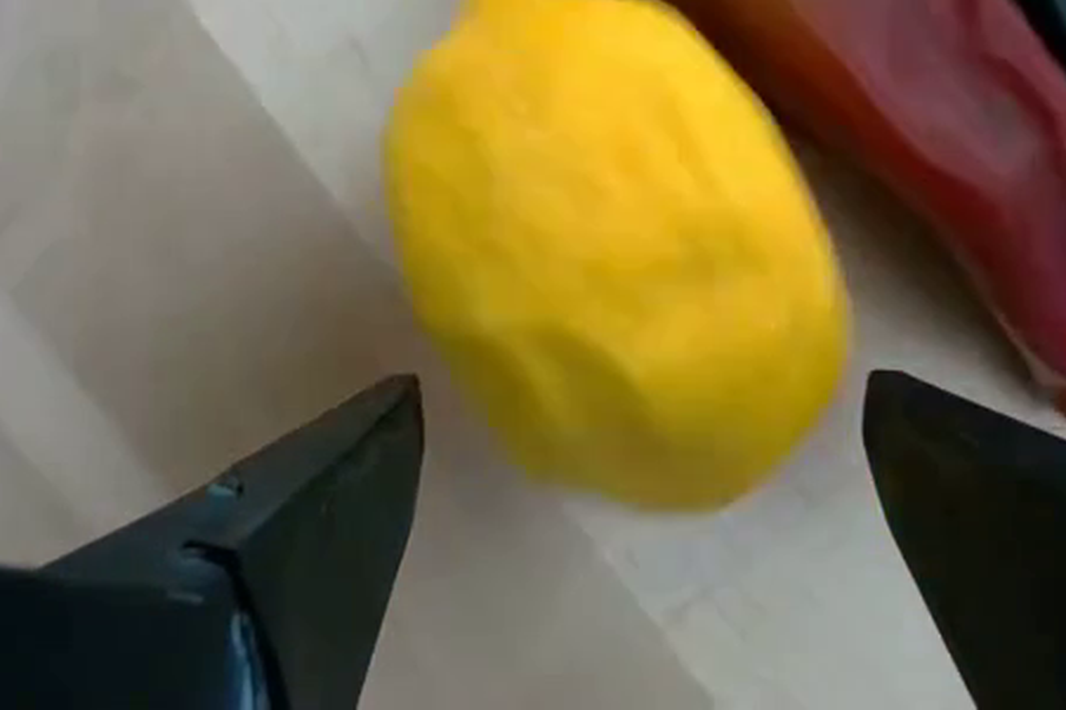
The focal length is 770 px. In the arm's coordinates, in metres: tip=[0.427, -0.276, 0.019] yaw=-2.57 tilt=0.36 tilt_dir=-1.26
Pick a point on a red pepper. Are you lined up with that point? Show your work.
Red pepper: pixel (895, 121)
Going straight down, the gripper lands at: (637, 415)
Error right in the image: about 0.026 m
Error up in the image: about 0.039 m
Image right, in the arm's axes = (cos(yaw), sin(yaw)) = (cos(-2.57), sin(-2.57)) = (-0.841, -0.541)
Image up, in the arm's axes = (-sin(yaw), cos(yaw)) = (0.541, -0.841)
Move = error right * image right + error up * image up = 0.026 * (-0.841, -0.541) + 0.039 * (0.541, -0.841) = (-0.001, -0.047) m
New position = tip + move = (0.427, -0.276) + (-0.001, -0.047) = (0.426, -0.323) m
Distance to move = sqrt((-0.001)^2 + (-0.047)^2) = 0.047 m
Lined up (within 0.02 m)? 0.047 >= 0.02, so no
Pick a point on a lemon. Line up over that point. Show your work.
Lemon: pixel (612, 239)
Going straight down, the gripper lands at: (637, 415)
Error right in the image: about -0.009 m
Error up in the image: about 0.023 m
Image right, in the arm's axes = (cos(yaw), sin(yaw)) = (cos(-2.57), sin(-2.57)) = (-0.841, -0.541)
Image up, in the arm's axes = (-sin(yaw), cos(yaw)) = (0.541, -0.841)
Move = error right * image right + error up * image up = -0.009 * (-0.841, -0.541) + 0.023 * (0.541, -0.841) = (0.020, -0.014) m
New position = tip + move = (0.427, -0.276) + (0.020, -0.014) = (0.447, -0.290) m
Distance to move = sqrt(0.020^2 + (-0.014)^2) = 0.024 m
Lined up already (within 0.02 m)? 0.024 >= 0.02, so no
